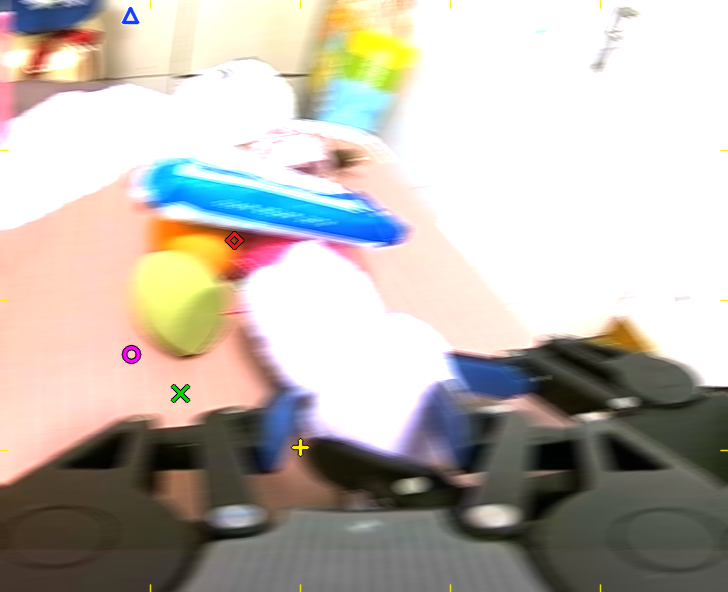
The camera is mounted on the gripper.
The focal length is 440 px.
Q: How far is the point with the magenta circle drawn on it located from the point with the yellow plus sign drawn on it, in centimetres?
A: 8.4 cm.
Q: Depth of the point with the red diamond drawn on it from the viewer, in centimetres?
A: 20.5 cm.
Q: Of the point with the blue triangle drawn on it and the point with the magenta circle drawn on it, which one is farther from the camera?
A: The point with the blue triangle drawn on it.
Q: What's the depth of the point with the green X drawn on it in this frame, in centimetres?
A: 16.6 cm.
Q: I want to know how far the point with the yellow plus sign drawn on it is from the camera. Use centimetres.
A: 16.6 cm.
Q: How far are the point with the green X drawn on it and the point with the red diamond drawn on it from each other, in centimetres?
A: 7.8 cm.
